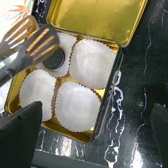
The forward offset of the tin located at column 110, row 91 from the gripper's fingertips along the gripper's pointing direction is 11.5 cm.
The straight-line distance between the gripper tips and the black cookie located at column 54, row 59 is 23.4 cm.
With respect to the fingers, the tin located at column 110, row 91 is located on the right.
